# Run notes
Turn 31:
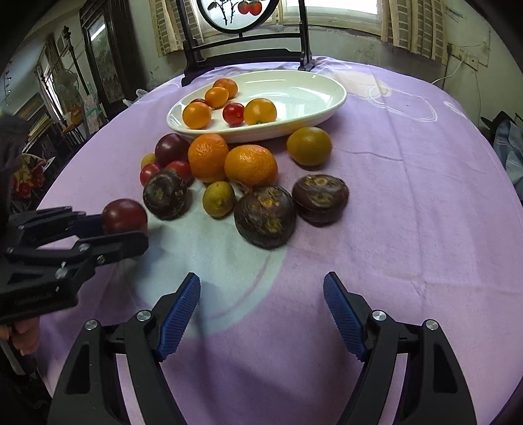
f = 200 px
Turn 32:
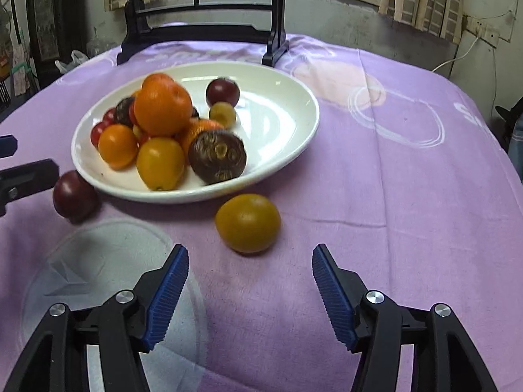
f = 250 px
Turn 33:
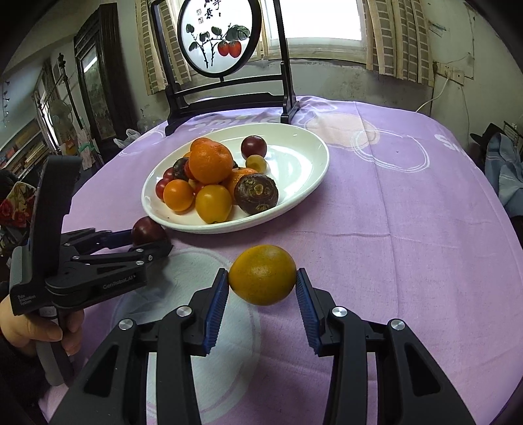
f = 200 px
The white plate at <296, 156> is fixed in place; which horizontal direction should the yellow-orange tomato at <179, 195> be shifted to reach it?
right

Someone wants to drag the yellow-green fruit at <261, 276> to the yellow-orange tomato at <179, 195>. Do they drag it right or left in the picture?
left

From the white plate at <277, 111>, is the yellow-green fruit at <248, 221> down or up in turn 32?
down

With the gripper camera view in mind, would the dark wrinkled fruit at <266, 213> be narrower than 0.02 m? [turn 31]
no

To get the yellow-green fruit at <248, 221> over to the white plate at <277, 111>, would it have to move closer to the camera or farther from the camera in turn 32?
farther

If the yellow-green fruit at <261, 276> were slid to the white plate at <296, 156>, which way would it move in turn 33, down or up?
up

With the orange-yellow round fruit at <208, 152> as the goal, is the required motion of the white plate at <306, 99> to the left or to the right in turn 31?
left

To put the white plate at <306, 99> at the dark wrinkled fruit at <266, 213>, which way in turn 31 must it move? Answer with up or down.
down

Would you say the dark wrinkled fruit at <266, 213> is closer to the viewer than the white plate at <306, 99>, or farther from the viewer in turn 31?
closer

